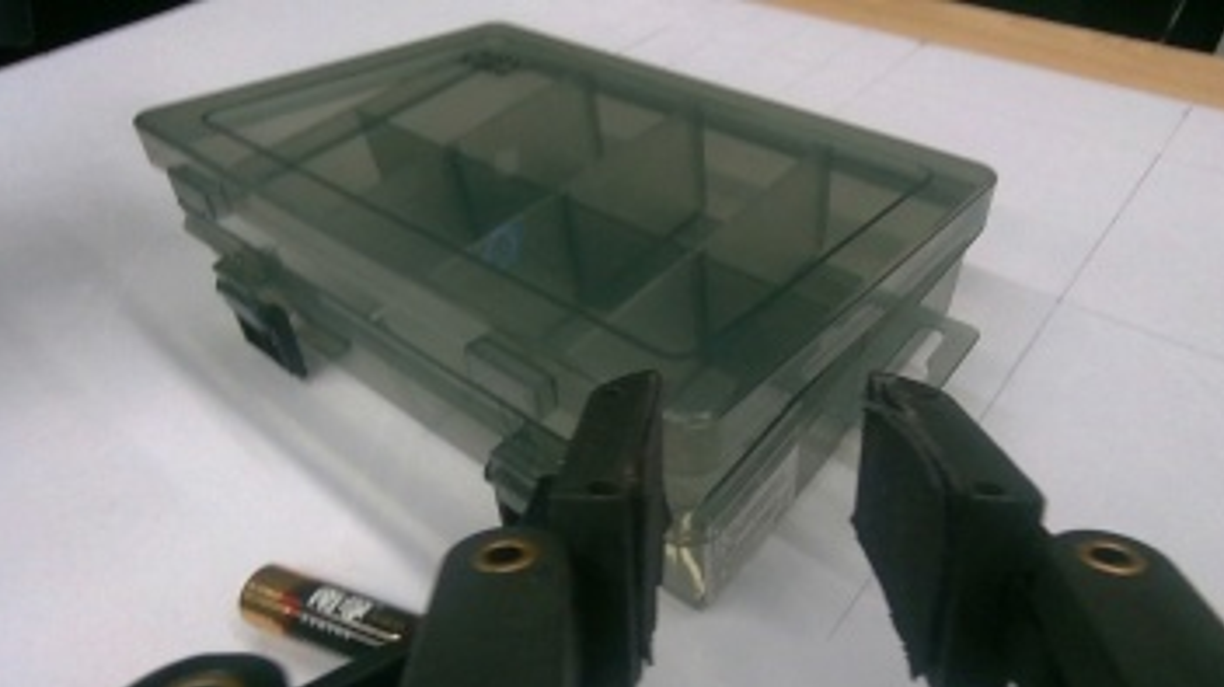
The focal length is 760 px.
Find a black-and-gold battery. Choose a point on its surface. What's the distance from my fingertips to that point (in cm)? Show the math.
Where the fingertips would meet: at (762, 462), depth ≈ 11.2 cm
Black-and-gold battery: at (294, 605), depth ≈ 16.3 cm
Forward = object depth - fingertip depth = 16.3 - 11.2 = 5.1 cm
Right of the fingertips ≈ -9.7 cm
Down from the fingertips ≈ 3.4 cm
Straight-line distance = √(forward² + right² + down²) = √(5.1² + (-9.7)² + 3.4²) = 11.5 cm
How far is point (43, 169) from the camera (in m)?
0.31
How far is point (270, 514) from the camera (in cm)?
19.3
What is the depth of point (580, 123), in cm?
26.8
